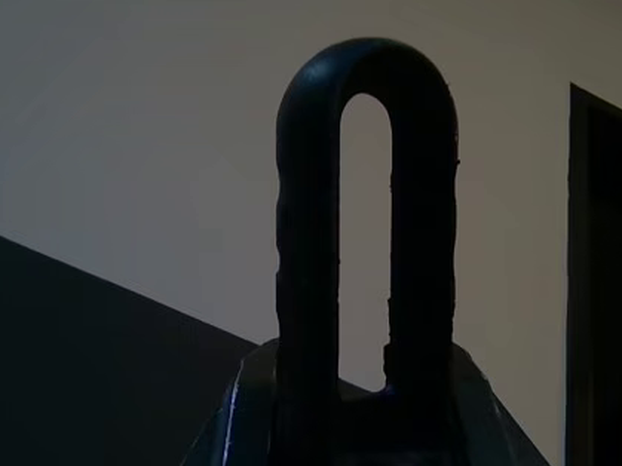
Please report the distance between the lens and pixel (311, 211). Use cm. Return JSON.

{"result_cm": 6.8}

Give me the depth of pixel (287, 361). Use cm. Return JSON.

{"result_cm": 7.1}

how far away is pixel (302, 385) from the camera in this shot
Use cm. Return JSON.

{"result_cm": 7.1}

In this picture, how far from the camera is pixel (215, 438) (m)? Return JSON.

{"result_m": 0.071}

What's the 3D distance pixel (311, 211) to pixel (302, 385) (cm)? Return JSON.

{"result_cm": 2.1}

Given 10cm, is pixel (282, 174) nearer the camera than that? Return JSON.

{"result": true}

